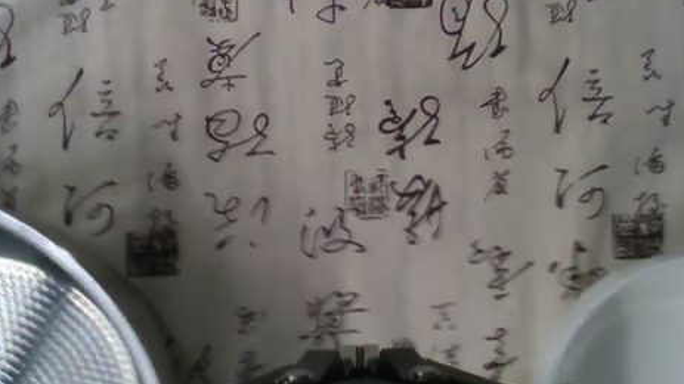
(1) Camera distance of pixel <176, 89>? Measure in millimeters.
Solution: About 425 millimeters
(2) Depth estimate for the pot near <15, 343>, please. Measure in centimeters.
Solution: About 42.2 centimeters
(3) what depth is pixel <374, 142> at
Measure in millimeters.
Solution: About 421 millimeters
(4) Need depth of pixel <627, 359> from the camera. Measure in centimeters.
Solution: About 40.8 centimeters
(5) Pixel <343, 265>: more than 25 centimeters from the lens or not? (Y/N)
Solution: Y
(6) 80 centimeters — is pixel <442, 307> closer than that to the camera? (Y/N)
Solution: Y
